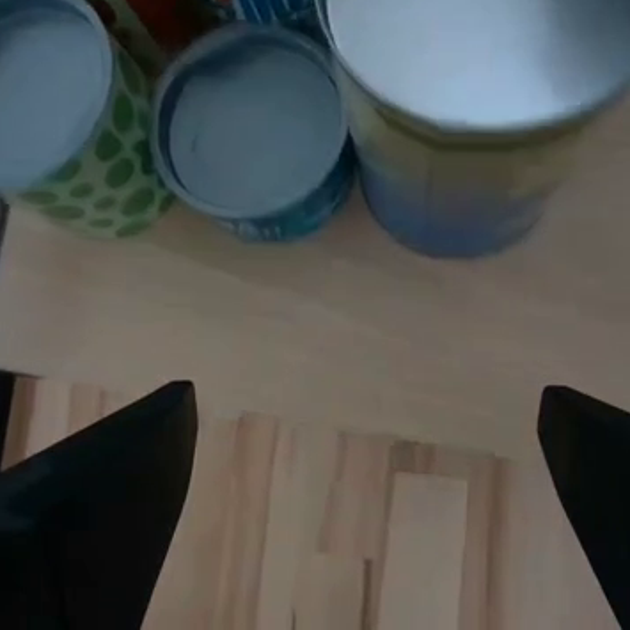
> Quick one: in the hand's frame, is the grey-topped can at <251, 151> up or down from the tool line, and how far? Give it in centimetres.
It's 4.2 cm up in the gripper's frame.
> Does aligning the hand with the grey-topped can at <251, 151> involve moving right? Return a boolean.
False
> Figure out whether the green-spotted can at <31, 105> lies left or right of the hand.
The green-spotted can at <31, 105>? left.
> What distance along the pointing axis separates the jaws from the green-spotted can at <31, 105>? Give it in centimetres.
8.7 cm from the fingertips.
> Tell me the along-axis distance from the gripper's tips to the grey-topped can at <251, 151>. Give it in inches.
3.7 in from the fingertips.
